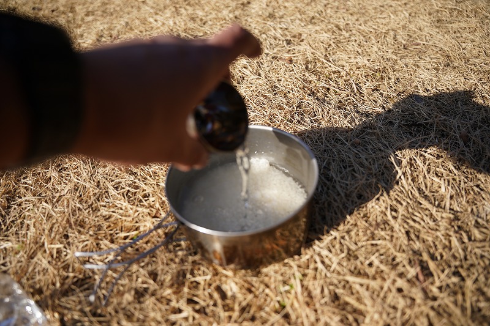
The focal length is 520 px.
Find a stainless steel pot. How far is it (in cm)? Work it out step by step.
Location: (266, 235)
Edge pixels: (207, 257), (305, 145)
Size in pixels = sqrt((305 - 207)^2 + (257 - 145)^2) = 149 px
Actual size ≈ 11.5 cm
Distance from the camera = focal length * actual size / size in pixels = 520 * 11.5 / 149 = 40.1 cm
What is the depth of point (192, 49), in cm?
32.7
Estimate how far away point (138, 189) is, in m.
0.50
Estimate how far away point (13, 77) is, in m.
0.28
